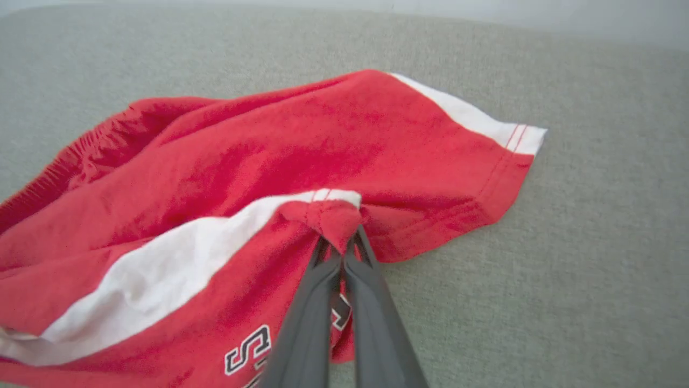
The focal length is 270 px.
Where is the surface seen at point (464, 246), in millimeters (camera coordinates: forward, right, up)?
(150, 70, -30)

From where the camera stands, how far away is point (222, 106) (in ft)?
0.55

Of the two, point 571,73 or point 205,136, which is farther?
point 571,73

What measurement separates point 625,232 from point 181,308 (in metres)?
0.24

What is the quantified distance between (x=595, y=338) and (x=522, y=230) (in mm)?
62

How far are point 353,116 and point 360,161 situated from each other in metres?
0.03

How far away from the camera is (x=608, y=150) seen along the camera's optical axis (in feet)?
0.56

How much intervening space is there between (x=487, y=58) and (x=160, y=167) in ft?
0.83

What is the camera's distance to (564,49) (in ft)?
0.70

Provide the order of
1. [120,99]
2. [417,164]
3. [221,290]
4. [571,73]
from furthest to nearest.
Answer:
[120,99] → [571,73] → [417,164] → [221,290]

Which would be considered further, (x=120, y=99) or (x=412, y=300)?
(x=120, y=99)

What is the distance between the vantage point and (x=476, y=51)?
221 millimetres

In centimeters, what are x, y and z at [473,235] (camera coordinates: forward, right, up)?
(15.2, 7.6, -2.4)

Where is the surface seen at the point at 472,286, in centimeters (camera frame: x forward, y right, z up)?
(14.2, 7.0, -5.0)

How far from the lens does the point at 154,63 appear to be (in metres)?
0.25

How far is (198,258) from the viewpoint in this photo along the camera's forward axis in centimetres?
12.8

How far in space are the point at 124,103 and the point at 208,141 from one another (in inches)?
6.04

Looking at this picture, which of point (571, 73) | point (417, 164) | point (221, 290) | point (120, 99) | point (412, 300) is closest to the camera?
point (221, 290)

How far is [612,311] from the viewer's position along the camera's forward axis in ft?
0.43

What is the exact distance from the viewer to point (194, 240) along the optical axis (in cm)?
13.1

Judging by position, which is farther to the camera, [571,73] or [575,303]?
[571,73]

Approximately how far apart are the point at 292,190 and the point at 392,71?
0.14m

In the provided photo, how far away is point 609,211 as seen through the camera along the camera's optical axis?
15.2 centimetres
